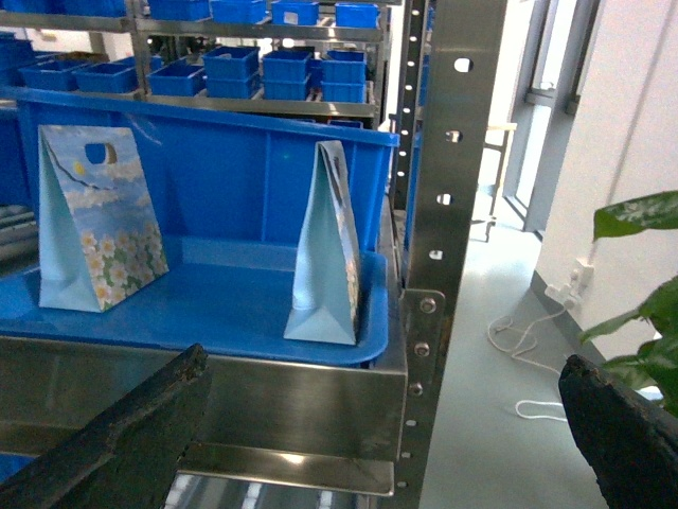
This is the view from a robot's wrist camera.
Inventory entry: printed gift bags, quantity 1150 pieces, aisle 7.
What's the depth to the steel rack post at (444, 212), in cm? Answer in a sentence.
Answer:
The steel rack post at (444, 212) has a depth from the camera of 35.5 centimetres.
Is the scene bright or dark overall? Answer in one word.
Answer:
Bright
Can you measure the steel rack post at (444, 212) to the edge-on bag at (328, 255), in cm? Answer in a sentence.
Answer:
The real-world distance between the steel rack post at (444, 212) and the edge-on bag at (328, 255) is approximately 10.9 centimetres.
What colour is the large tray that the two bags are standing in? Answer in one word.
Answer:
Blue
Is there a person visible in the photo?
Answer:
No, nobody is visible.
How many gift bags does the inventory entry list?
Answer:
The entry lists 1150 pieces.
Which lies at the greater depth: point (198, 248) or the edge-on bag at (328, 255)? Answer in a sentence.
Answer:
Between point (198, 248) and the edge-on bag at (328, 255), the more distant from the lens is point (198, 248).
